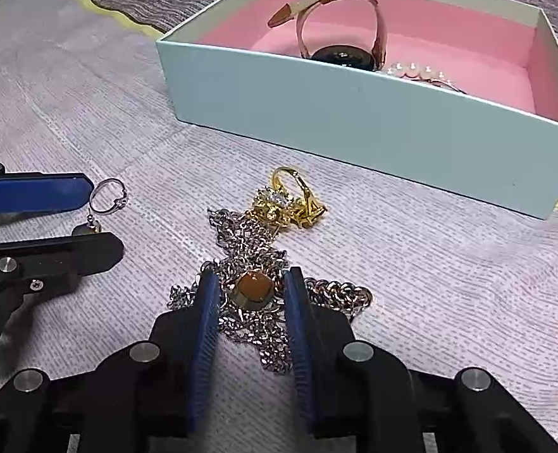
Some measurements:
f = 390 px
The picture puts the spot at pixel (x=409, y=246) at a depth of 14.4 cm.
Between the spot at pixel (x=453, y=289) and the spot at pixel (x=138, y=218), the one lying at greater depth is the spot at pixel (x=138, y=218).
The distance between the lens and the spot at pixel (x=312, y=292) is 13.2 cm.
